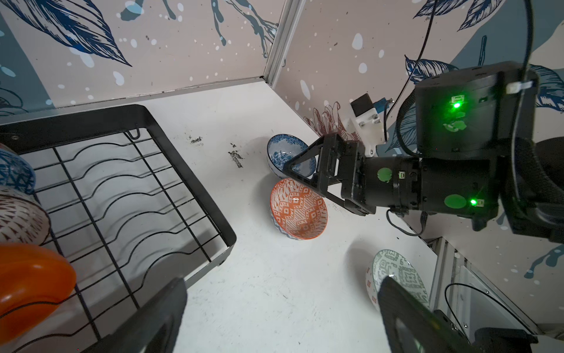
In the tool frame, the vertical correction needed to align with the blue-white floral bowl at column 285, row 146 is 8 centimeters down.
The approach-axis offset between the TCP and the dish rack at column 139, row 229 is 16 centimeters.
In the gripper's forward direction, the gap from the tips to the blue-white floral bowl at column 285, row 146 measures 40 centimeters.
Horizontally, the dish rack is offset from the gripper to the left.
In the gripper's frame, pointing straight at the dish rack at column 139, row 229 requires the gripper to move down.
